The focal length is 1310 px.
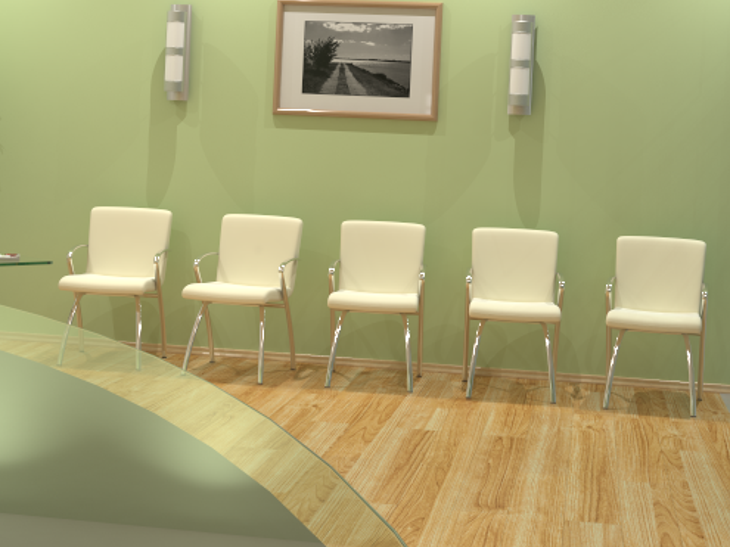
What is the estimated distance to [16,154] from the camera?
813cm

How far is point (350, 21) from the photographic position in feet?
25.2

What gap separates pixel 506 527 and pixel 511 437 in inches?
57.4

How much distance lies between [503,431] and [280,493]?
559 cm

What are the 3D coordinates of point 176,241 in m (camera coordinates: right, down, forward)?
(-1.15, -0.20, 8.00)

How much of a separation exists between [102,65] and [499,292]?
9.18ft

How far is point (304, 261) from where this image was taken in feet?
25.8

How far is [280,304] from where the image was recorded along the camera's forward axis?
24.5 ft

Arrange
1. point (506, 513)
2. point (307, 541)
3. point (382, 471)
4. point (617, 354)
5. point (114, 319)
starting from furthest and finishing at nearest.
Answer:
point (114, 319)
point (617, 354)
point (382, 471)
point (506, 513)
point (307, 541)

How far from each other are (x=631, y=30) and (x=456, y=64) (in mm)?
1031

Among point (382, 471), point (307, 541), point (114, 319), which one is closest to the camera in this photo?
point (307, 541)

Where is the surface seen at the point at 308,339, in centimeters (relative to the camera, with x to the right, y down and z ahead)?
(-34, 39, 791)

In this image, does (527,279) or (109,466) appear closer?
(109,466)

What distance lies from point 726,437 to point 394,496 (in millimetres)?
2079

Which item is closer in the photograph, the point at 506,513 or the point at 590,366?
the point at 506,513

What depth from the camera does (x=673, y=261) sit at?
7265 mm

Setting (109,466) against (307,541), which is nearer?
(307,541)

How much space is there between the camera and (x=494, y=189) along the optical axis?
7.63 metres

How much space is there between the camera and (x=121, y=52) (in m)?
7.95

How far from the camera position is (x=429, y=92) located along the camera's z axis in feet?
25.1

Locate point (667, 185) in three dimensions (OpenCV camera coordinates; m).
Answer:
(1.74, -0.51, 7.46)

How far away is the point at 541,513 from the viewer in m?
4.90

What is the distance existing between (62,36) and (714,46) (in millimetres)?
3918
